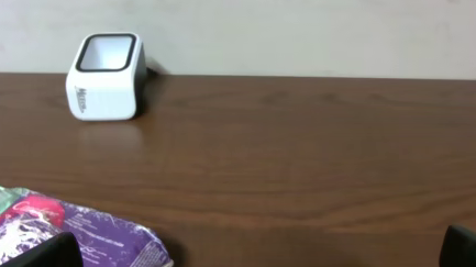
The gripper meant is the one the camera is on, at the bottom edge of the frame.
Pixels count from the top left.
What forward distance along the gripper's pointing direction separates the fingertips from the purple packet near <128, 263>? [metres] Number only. 0.094
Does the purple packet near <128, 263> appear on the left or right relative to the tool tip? left
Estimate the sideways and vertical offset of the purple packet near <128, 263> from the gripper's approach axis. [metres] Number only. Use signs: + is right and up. -0.079, -0.093
